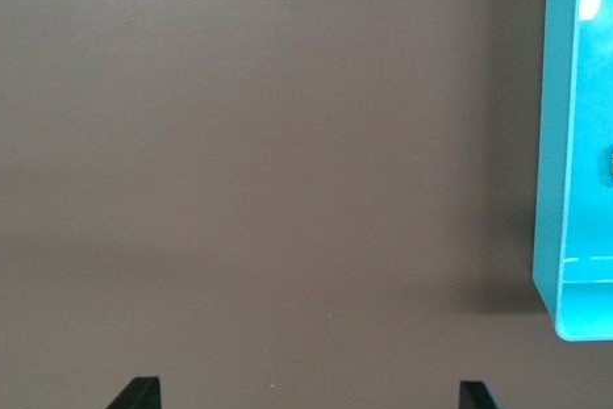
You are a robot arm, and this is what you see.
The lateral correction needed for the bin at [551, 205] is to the right.
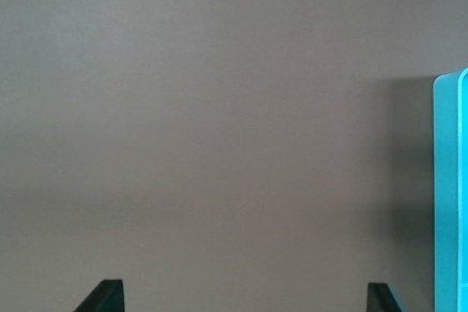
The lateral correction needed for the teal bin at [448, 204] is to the right.
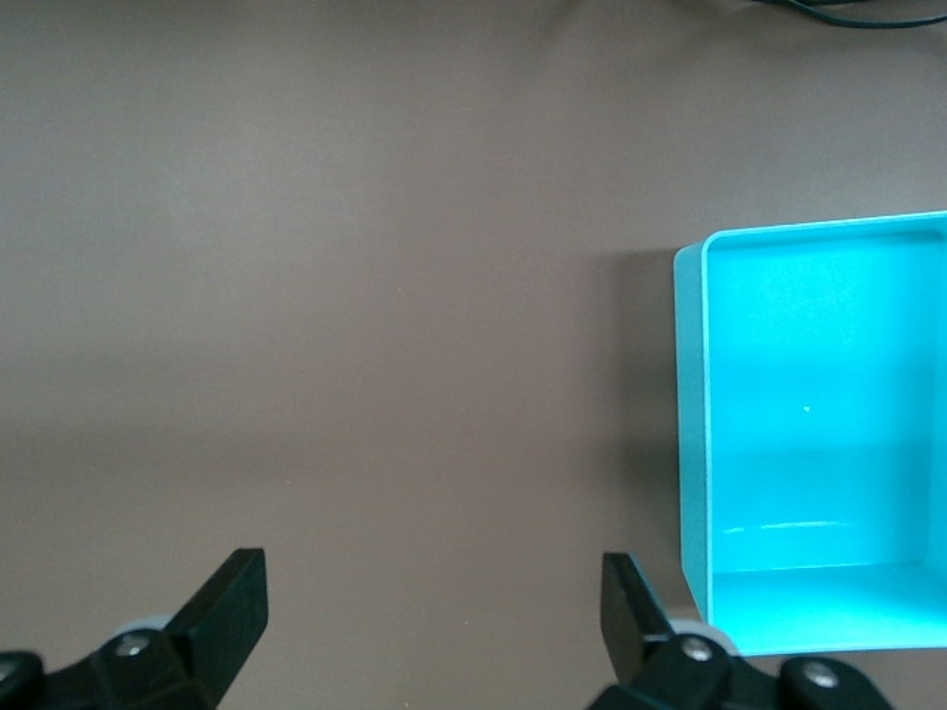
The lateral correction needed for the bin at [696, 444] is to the right.
